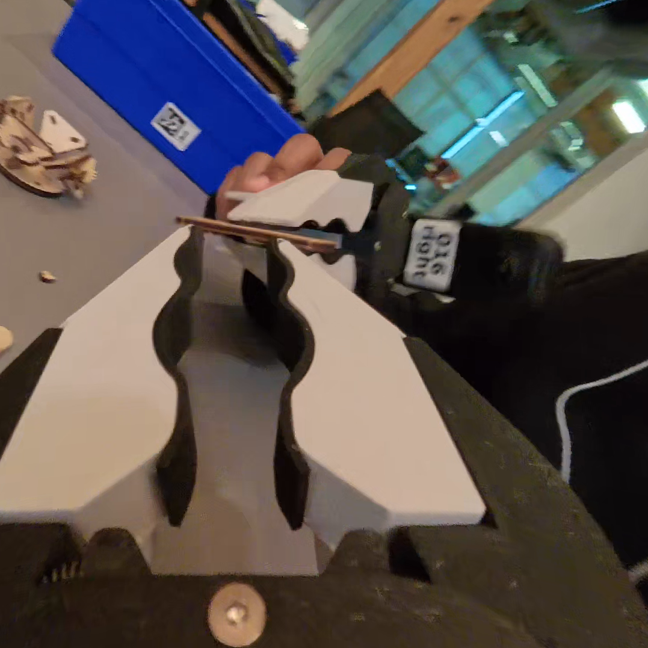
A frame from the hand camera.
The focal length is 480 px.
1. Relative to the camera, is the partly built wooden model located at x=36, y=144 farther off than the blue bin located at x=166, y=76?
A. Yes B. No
B.
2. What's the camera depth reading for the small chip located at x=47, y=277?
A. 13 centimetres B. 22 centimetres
B.
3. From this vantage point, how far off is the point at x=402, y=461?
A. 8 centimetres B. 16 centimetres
A.
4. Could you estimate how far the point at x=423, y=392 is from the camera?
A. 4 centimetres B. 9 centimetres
B.
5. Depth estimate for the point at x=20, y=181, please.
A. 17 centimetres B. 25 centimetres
B.
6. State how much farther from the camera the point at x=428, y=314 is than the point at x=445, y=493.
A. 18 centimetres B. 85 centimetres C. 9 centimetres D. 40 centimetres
D.
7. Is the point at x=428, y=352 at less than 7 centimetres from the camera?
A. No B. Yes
A.
